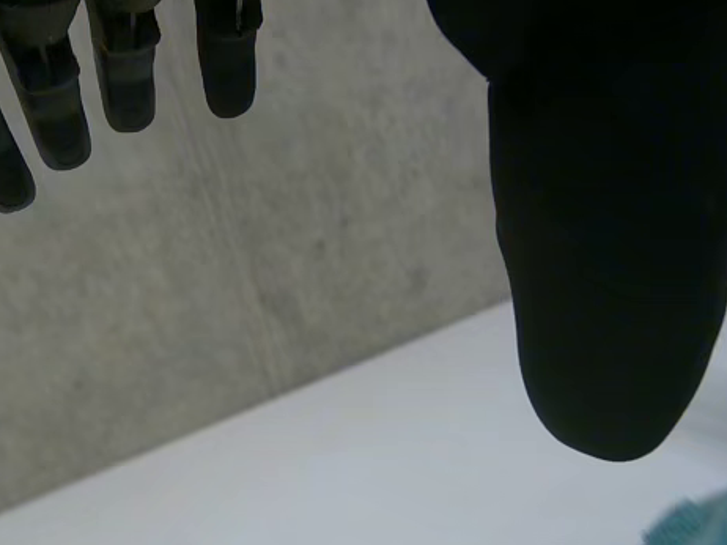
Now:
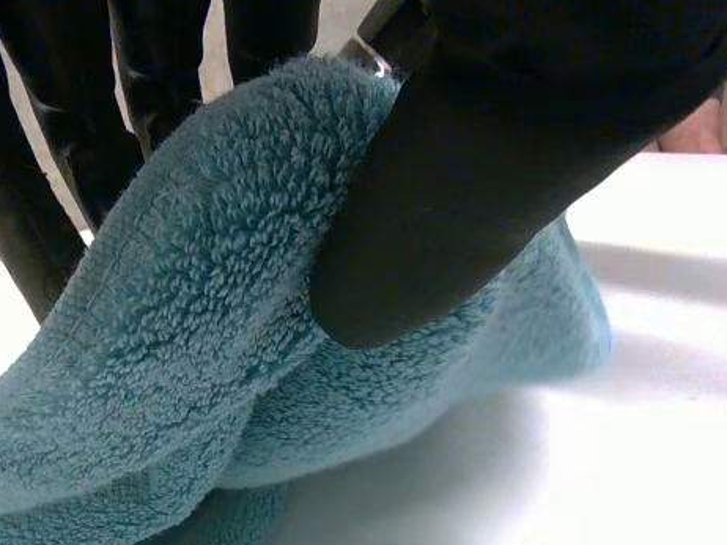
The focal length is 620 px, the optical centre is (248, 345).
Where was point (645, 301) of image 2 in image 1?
out of view
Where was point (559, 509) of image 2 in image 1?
out of view
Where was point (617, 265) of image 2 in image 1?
out of view
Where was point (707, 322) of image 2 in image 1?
out of view
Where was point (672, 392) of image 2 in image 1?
out of view
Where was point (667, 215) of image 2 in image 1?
out of view
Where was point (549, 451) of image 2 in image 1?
out of view
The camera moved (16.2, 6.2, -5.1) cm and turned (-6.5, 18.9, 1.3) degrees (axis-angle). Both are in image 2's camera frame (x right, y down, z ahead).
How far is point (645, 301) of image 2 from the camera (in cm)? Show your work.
Same point in image 1: out of view, so can't triangulate
Depth ≈ 39.5 cm
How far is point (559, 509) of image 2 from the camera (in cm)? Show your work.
Same point in image 1: out of view, so can't triangulate
Depth ≈ 26.1 cm
